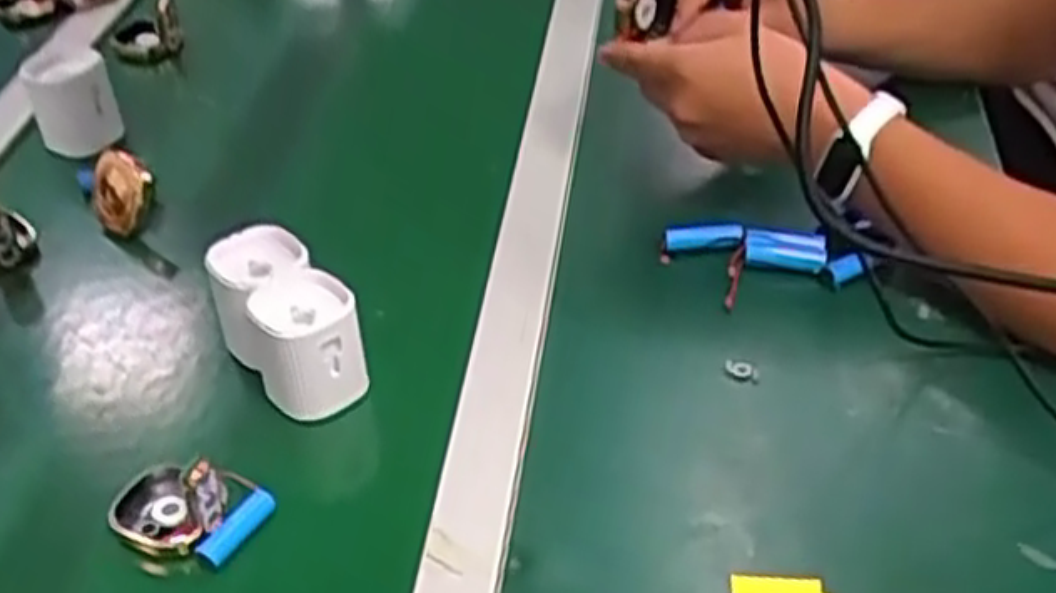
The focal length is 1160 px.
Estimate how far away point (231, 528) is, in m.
0.59
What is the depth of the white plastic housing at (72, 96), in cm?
90.4
